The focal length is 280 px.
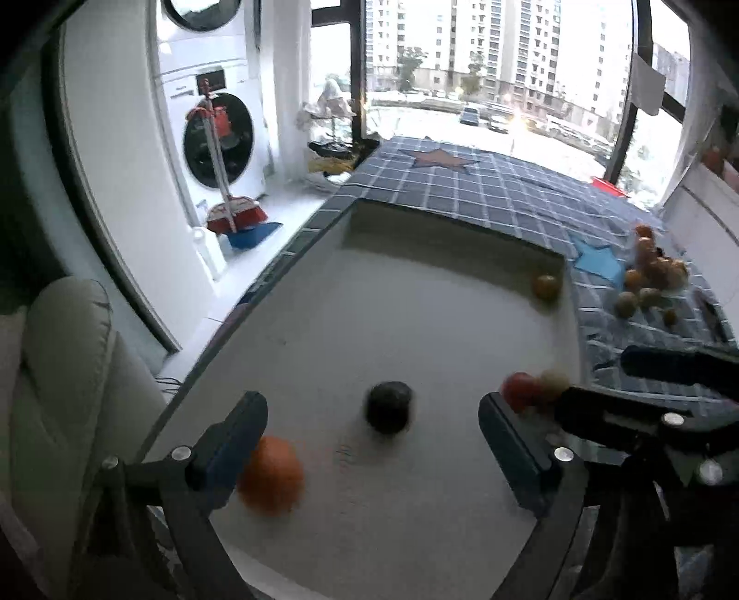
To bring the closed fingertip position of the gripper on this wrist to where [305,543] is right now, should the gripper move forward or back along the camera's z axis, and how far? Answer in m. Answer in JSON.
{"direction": "back", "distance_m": 0.027}

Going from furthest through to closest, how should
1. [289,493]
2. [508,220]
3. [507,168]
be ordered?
[507,168]
[508,220]
[289,493]

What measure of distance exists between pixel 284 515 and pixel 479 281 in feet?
0.721

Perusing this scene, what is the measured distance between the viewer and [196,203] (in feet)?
3.347

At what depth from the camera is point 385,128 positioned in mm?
1740

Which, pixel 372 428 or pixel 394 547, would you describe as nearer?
pixel 394 547

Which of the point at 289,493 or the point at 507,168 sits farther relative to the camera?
the point at 507,168

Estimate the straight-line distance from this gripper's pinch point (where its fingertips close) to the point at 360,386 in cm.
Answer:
3.6

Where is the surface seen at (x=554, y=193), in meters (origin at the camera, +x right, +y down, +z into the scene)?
(0.318, -0.215, 0.394)

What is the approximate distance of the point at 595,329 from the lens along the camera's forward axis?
0.196 metres

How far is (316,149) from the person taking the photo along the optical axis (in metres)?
1.448

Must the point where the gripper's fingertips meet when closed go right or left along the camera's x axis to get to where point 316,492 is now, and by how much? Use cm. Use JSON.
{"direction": "left", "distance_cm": 2.8}

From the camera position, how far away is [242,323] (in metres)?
0.159

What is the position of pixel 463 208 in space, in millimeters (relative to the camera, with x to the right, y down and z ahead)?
(113, -133, 325)

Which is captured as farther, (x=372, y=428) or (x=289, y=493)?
(x=372, y=428)

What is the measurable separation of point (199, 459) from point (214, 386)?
9.3 centimetres

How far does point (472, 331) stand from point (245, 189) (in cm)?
157.6

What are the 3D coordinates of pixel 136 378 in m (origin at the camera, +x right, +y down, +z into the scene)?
(-0.451, 0.119, 0.395)

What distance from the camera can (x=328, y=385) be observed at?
0.164 meters

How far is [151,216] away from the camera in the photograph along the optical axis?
22.90 inches

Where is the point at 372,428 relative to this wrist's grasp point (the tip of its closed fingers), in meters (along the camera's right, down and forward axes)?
(0.000, 0.027, 0.016)

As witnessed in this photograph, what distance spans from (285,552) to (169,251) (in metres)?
0.883

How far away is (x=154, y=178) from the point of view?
0.543 metres

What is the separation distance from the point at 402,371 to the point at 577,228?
13.76 inches

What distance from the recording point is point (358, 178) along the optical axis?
1.229 ft

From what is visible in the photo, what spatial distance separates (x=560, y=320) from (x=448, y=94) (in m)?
2.230

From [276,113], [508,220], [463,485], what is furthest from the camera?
[276,113]
